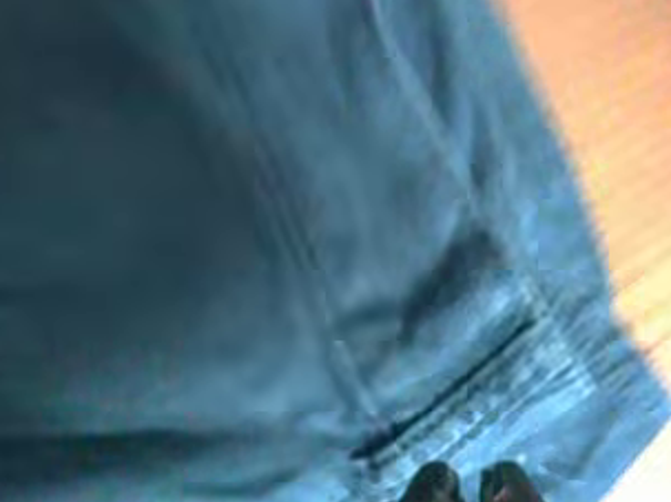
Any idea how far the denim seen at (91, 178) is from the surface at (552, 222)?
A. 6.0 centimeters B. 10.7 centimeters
B
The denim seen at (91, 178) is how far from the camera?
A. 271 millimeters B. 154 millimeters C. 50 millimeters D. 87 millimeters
B
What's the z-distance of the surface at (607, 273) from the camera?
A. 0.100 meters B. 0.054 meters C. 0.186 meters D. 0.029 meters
C
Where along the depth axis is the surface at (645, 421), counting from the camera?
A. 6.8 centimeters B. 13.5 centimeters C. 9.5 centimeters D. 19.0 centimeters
D
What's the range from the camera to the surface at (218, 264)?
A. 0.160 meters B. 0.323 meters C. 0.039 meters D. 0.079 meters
A
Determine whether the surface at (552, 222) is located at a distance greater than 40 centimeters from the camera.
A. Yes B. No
B
